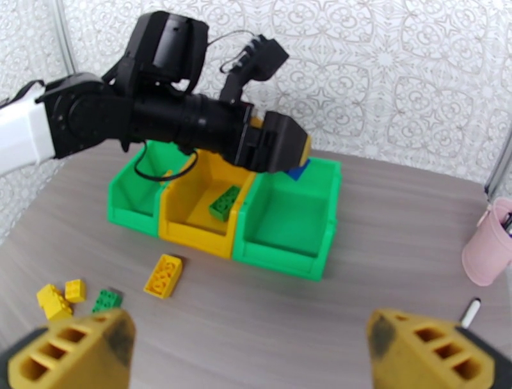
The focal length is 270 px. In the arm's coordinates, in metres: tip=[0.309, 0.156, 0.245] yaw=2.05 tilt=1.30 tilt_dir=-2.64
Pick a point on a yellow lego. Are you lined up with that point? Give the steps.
Yellow lego: at (164, 277)
Where the gripper would land if lowered vertically: (277, 386)
Error right in the picture ≈ -0.153 m
Error up in the picture ≈ 0.150 m
Picture right, in the arm's axes = (cos(yaw), sin(yaw)) = (cos(2.05), sin(2.05)) = (-0.461, 0.887)
Picture up, in the arm's axes = (-sin(yaw), cos(yaw)) = (-0.887, -0.461)
Move = error right · picture right + error up · picture up = -0.153 · (-0.461, 0.887) + 0.150 · (-0.887, -0.461) = (-0.063, -0.205) m
Goal = tip + move = (0.309, 0.156) + (-0.063, -0.205) = (0.246, -0.049) m
Length of the move = √((-0.063)² + (-0.205)²) = 0.214 m
Lined up (within 0.02 m)? 0.214 ≥ 0.02, so no
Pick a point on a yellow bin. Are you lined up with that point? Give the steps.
Yellow bin: at (192, 189)
Where the gripper would land if lowered vertically: (277, 386)
Error right in the picture ≈ -0.124 m
Error up in the picture ≈ 0.301 m
Picture right, in the arm's axes = (cos(yaw), sin(yaw)) = (cos(2.05), sin(2.05)) = (-0.461, 0.887)
Picture up, in the arm's axes = (-sin(yaw), cos(yaw)) = (-0.887, -0.461)
Move = error right · picture right + error up · picture up = -0.124 · (-0.461, 0.887) + 0.301 · (-0.887, -0.461) = (-0.210, -0.249) m
Goal = tip + move = (0.309, 0.156) + (-0.210, -0.249) = (0.099, -0.093) m
Length of the move = √((-0.210)² + (-0.249)²) = 0.326 m
Lined up (within 0.02 m)? 0.326 ≥ 0.02, so no
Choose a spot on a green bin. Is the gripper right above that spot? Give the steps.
Green bin: at (287, 216)
Where the gripper would land if lowered vertically: (277, 386)
Error right in the picture ≈ 0.028 m
Error up in the picture ≈ 0.262 m
Picture right, in the arm's axes = (cos(yaw), sin(yaw)) = (cos(2.05), sin(2.05)) = (-0.461, 0.887)
Picture up, in the arm's axes = (-sin(yaw), cos(yaw)) = (-0.887, -0.461)
Move = error right · picture right + error up · picture up = 0.028 · (-0.461, 0.887) + 0.262 · (-0.887, -0.461) = (-0.245, -0.096) m
Goal = tip + move = (0.309, 0.156) + (-0.245, -0.096) = (0.064, 0.060) m
Length of the move = √((-0.245)² + (-0.096)²) = 0.263 m
Lined up (within 0.02 m)? 0.263 ≥ 0.02, so no
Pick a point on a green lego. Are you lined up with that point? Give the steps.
Green lego: at (221, 207)
Where the gripper would land if lowered vertically: (277, 386)
Error right in the picture ≈ -0.076 m
Error up in the picture ≈ 0.270 m
Picture right, in the arm's axes = (cos(yaw), sin(yaw)) = (cos(2.05), sin(2.05)) = (-0.461, 0.887)
Picture up, in the arm's axes = (-sin(yaw), cos(yaw)) = (-0.887, -0.461)
Move = error right · picture right + error up · picture up = -0.076 · (-0.461, 0.887) + 0.270 · (-0.887, -0.461) = (-0.204, -0.192) m
Goal = tip + move = (0.309, 0.156) + (-0.204, -0.192) = (0.105, -0.036) m
Length of the move = √((-0.204)² + (-0.192)²) = 0.280 m
Lined up (within 0.02 m)? 0.280 ≥ 0.02, so no
